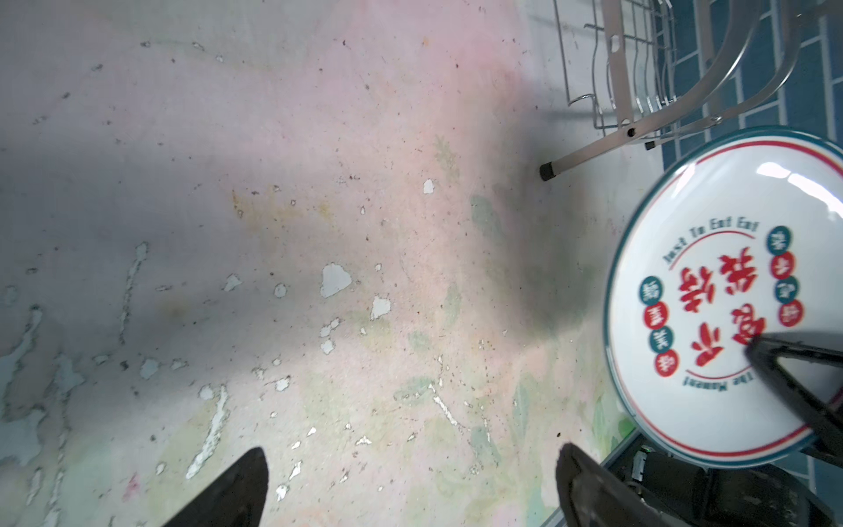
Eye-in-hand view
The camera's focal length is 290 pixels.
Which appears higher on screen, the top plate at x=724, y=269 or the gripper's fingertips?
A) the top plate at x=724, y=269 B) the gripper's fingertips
A) the top plate at x=724, y=269
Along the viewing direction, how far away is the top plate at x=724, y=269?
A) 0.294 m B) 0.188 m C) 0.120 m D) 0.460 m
B) 0.188 m
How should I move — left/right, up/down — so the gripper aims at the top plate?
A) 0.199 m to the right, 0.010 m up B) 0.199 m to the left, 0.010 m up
A) 0.199 m to the right, 0.010 m up
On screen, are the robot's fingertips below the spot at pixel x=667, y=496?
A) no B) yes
A) no
